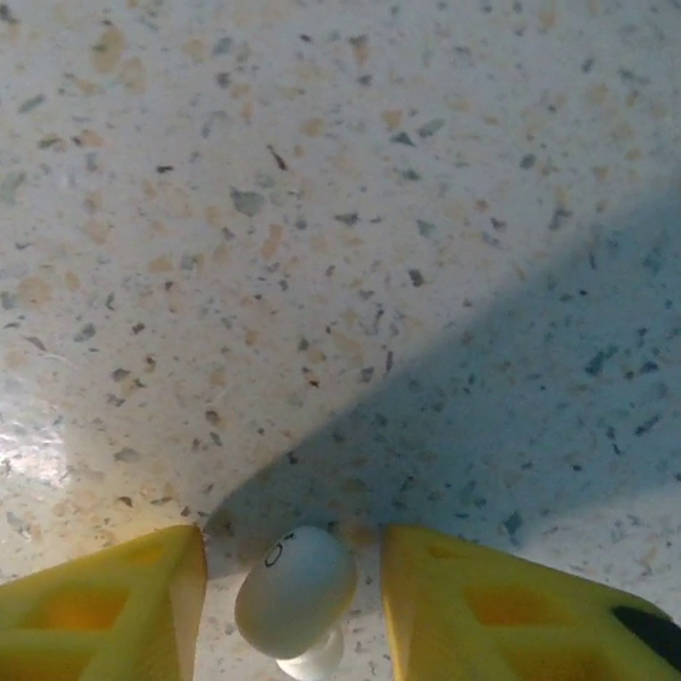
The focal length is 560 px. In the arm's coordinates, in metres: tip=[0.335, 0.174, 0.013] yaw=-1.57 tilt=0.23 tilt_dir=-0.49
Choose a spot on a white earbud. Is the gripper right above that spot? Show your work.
White earbud: pixel (295, 582)
Going straight down, the gripper lands at: (289, 552)
Offset right in the picture ≈ 0.000 m
Offset up in the picture ≈ 0.000 m
Picture right, in the arm's axes = (cos(yaw), sin(yaw)) = (cos(-1.57), sin(-1.57)) = (0.001, -1.000)
Picture up, in the arm's axes = (-sin(yaw), cos(yaw)) = (1.000, 0.001)
Move = offset right · picture right + offset up · picture up = 0.000 · (0.001, -1.000) + 0.000 · (1.000, 0.001) = (0.000, 0.000) m
Goal = tip + move = (0.335, 0.174) + (0.000, 0.000) = (0.335, 0.174) m
Distance to move = √(0.000² + 0.000²) = 0.000 m
Lined up (within 0.02 m)? 0.000 < 0.02, so yes
